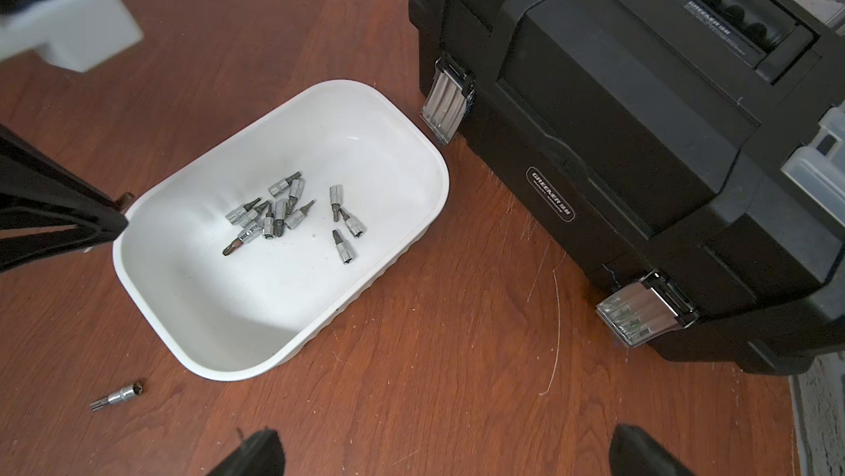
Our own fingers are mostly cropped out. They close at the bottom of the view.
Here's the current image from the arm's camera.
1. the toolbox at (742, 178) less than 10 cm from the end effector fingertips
no
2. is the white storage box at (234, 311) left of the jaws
yes
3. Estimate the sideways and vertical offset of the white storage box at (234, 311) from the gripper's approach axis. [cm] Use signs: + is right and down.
(-19.0, 9.3)
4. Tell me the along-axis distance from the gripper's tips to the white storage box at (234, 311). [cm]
18.8
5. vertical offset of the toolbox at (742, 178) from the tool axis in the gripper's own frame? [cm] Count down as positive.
-3.2
